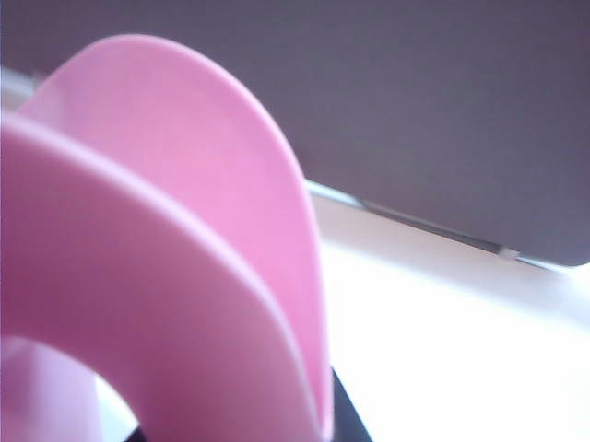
| depth of pixel (221, 30) | 51.0 cm |
| 3D dist pixel (371, 85) to pixel (221, 30) | 19.3 cm |
| Distance (pixel (501, 263), pixel (459, 246)) | 6.2 cm |
| pixel (501, 263) camera distance | 60.1 cm |
| pixel (324, 40) depth estimate | 48.6 cm |
| camera depth of pixel (524, 248) | 59.1 cm |
| depth reading for pixel (459, 246) | 61.1 cm |
| pixel (371, 85) z-depth | 50.4 cm |
